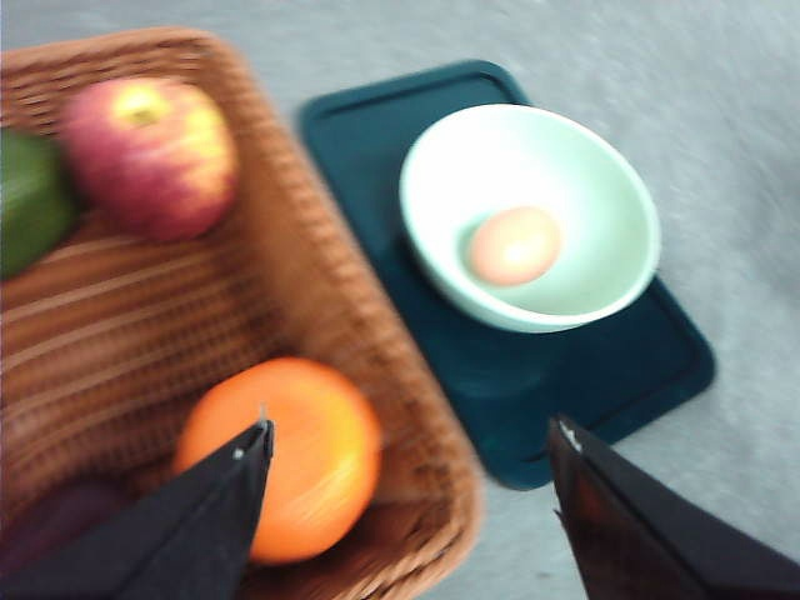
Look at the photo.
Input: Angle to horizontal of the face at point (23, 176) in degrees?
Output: 37
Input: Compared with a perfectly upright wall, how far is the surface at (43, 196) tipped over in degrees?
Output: 27
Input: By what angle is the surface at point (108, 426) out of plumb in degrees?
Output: 89
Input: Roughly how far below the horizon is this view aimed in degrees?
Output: 62
